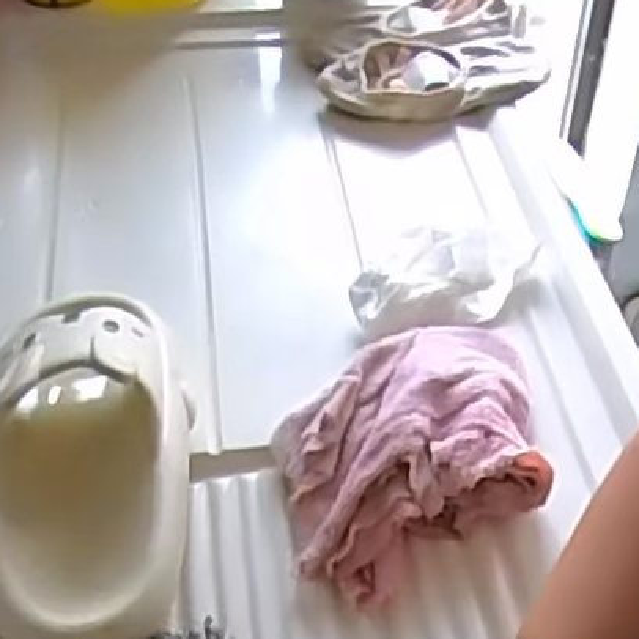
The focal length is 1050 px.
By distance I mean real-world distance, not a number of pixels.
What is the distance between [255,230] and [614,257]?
0.91 metres

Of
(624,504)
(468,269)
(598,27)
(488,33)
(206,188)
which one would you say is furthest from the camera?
(598,27)

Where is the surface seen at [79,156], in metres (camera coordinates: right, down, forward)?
(-0.170, -0.116, 0.754)

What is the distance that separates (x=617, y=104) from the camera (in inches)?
60.19

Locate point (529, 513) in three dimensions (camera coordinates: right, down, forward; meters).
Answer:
(0.107, 0.099, 0.529)

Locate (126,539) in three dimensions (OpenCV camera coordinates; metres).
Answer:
(-0.087, 0.100, 0.489)

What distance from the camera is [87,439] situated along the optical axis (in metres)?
0.51

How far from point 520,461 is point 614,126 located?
3.829 feet

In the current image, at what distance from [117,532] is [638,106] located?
128.5 centimetres

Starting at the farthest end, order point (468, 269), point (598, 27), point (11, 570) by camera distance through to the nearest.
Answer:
1. point (598, 27)
2. point (468, 269)
3. point (11, 570)

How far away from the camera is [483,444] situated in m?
0.52

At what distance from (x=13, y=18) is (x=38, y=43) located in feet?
0.11

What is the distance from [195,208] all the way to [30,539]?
0.32 meters

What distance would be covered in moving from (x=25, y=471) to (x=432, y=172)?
415mm

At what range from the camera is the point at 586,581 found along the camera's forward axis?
37.2cm

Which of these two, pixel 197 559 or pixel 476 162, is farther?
pixel 476 162

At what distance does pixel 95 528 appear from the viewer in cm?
48.9

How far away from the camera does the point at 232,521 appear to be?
551 millimetres

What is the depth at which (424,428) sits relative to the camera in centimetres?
52.8

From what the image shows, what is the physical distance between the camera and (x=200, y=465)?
56.9 cm

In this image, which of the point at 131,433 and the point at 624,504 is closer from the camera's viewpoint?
the point at 624,504

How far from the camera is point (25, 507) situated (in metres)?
0.48
